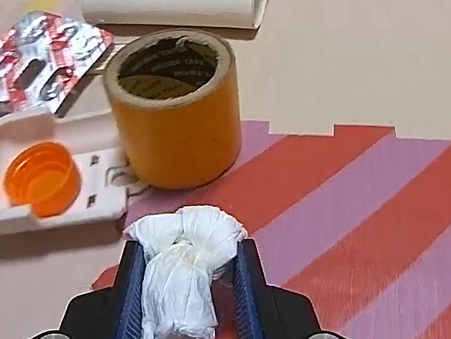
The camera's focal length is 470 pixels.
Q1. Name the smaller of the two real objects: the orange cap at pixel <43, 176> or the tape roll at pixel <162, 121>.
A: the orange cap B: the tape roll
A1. A

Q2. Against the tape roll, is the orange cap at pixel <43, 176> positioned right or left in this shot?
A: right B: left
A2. B

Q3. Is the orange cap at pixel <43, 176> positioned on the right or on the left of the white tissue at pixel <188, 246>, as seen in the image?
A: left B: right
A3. A

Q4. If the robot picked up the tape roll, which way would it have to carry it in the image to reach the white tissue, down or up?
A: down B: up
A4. A

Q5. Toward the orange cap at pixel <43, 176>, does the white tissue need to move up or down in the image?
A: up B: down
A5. A

